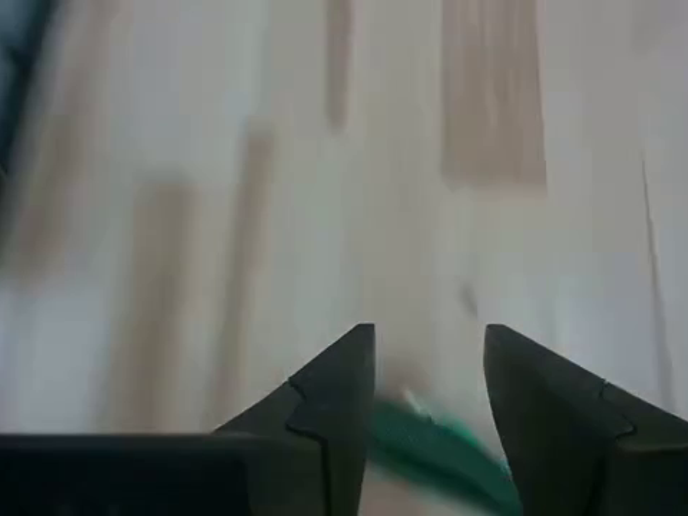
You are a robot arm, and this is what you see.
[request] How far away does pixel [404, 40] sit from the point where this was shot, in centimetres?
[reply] 22.6 cm
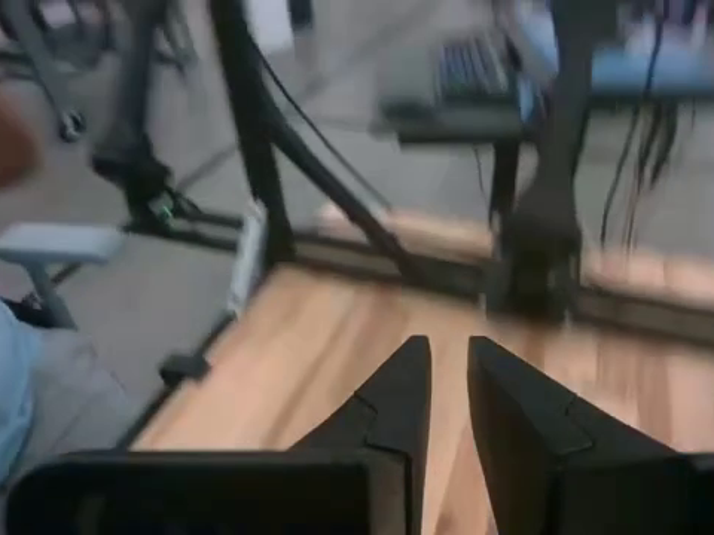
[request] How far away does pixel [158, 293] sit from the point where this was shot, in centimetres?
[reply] 72.0 cm
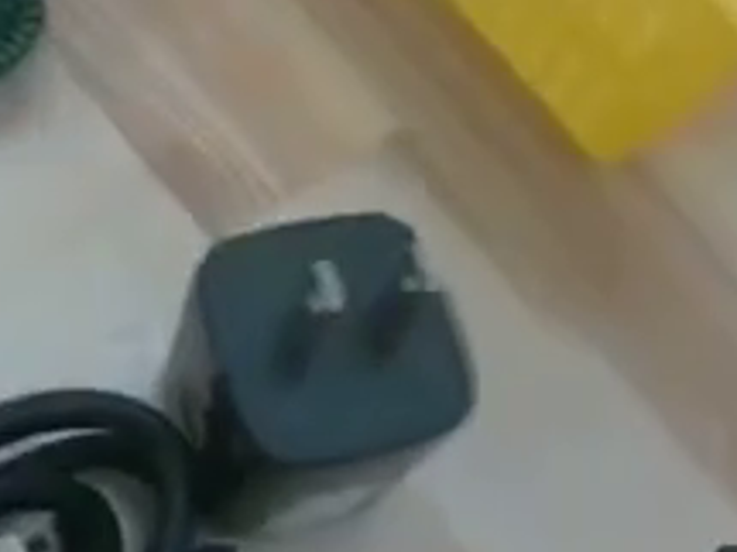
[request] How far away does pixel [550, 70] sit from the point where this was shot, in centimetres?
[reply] 21.4 cm
